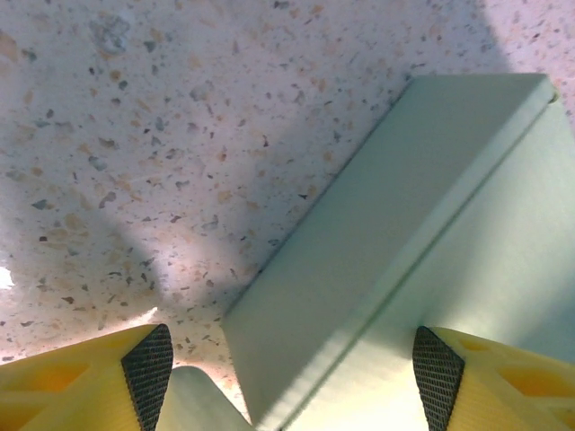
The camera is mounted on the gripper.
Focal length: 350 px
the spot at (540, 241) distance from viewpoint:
4 in
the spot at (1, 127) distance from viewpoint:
3 in
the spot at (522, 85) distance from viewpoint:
3 in
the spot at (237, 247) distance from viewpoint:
4 in
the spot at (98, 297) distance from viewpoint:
4 in
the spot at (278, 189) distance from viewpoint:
4 in
